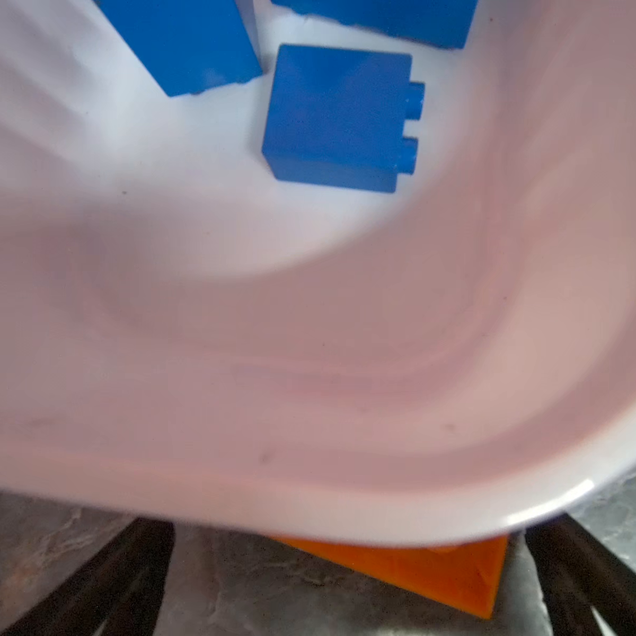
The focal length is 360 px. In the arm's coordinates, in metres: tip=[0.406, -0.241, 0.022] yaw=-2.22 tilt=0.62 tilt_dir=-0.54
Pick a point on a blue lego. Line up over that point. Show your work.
Blue lego: pixel (345, 96)
Where the gripper would land: (350, 508)
Error right in the image: about 0.000 m
Error up in the image: about 0.107 m
Image right, in the arm's axes = (cos(yaw), sin(yaw)) = (cos(-2.22), sin(-2.22)) = (-0.605, -0.797)
Image up, in the arm's axes = (-sin(yaw), cos(yaw)) = (0.797, -0.605)
Move = error right * image right + error up * image up = 0.000 * (-0.605, -0.797) + 0.107 * (0.797, -0.605) = (0.085, -0.065) m
New position = tip + move = (0.406, -0.241) + (0.085, -0.065) = (0.491, -0.306) m
Distance to move = sqrt(0.085^2 + (-0.065)^2) = 0.107 m
Lined up before the move (within 0.02 m)? 0.107 >= 0.02, so no
